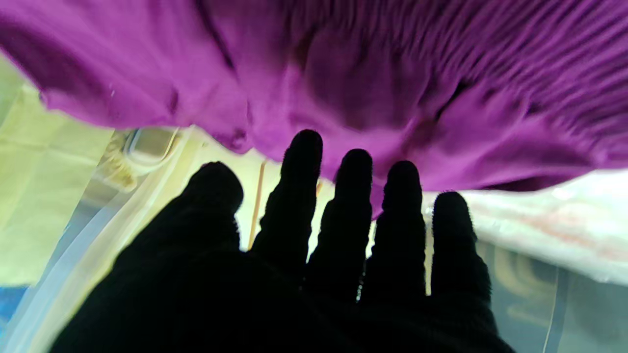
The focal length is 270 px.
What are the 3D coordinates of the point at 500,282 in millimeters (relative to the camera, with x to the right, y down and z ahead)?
(402, 240, 583)

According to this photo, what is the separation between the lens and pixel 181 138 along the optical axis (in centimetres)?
74.8

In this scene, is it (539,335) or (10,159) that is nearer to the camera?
(10,159)

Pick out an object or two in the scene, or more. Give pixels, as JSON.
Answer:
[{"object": "purple cloth", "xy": [344, 73]}]

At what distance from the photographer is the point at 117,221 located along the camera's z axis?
25.09 inches

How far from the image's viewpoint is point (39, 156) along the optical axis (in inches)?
11.55

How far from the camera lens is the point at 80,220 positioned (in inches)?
24.31

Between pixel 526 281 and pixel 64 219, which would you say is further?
pixel 526 281

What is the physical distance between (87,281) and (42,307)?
9.0cm

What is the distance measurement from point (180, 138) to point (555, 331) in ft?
3.267

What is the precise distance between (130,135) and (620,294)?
118.8cm

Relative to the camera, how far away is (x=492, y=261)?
599 mm

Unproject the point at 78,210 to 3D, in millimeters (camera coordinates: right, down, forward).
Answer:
(-560, 89, 624)

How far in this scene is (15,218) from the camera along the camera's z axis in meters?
0.288

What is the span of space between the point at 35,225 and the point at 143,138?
458mm

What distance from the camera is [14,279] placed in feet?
1.001

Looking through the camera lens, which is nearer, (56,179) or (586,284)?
(56,179)

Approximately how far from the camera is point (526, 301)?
568 mm
